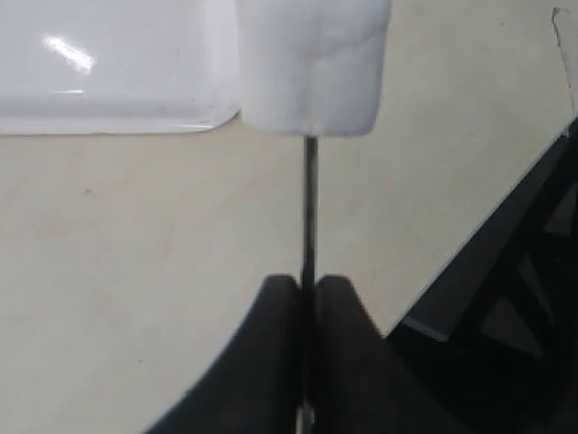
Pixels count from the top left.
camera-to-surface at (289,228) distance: 12.1 in
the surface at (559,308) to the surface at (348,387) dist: 17.2 in
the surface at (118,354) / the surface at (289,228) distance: 3.6 in
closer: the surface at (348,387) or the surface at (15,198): the surface at (348,387)
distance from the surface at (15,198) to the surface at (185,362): 3.7 in
